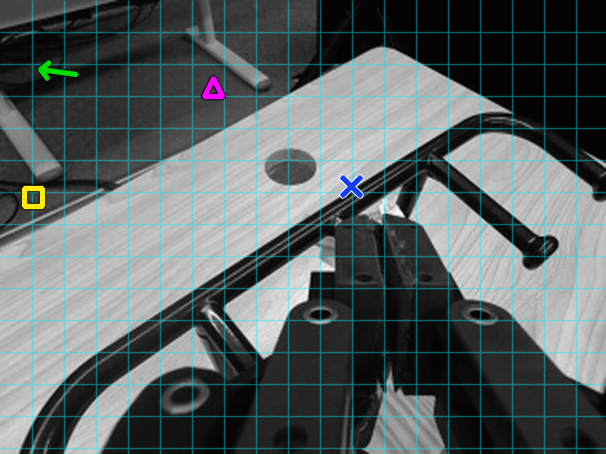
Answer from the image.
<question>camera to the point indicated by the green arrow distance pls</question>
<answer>156 centimetres</answer>
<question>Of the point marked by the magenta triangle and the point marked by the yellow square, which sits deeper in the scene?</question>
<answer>The point marked by the magenta triangle</answer>
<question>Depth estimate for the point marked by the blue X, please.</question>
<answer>38 centimetres</answer>
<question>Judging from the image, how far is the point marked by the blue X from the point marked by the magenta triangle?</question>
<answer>128 centimetres</answer>
